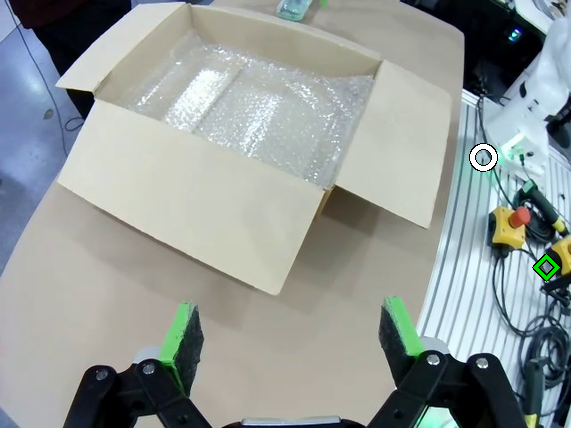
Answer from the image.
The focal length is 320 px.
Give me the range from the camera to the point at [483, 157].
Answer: About 71.8 cm.
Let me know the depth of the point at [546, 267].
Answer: About 61.2 cm.
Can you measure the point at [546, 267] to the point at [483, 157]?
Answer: About 33.3 cm.
